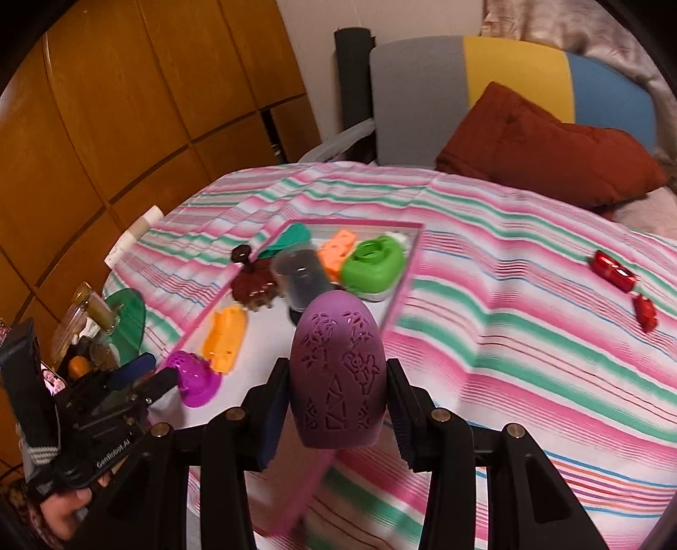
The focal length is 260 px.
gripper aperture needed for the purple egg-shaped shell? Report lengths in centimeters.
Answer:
It measures about 4.1 centimetres.
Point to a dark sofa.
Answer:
I can't spot any dark sofa.
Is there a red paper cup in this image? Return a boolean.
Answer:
False
